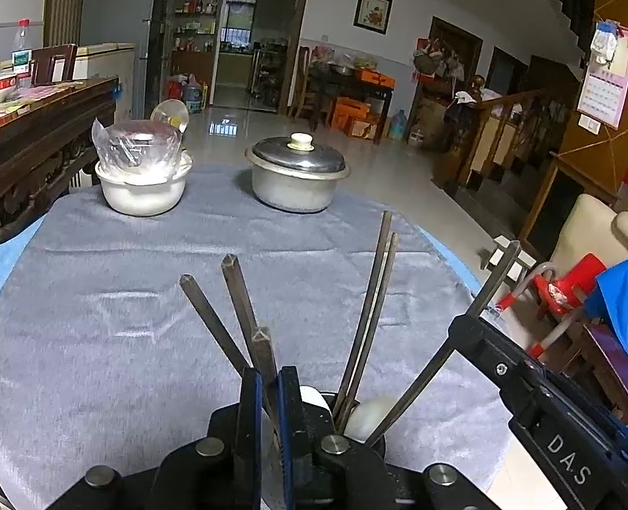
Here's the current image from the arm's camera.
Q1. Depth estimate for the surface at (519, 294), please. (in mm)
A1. 1638

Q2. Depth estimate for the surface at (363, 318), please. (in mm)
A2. 228

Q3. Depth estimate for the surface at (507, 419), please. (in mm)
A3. 375

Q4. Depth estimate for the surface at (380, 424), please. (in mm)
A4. 211

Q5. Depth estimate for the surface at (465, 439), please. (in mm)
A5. 340

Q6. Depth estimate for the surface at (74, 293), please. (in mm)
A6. 376

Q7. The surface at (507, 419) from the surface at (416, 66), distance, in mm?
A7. 5159

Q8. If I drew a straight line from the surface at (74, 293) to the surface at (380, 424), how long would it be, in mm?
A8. 396

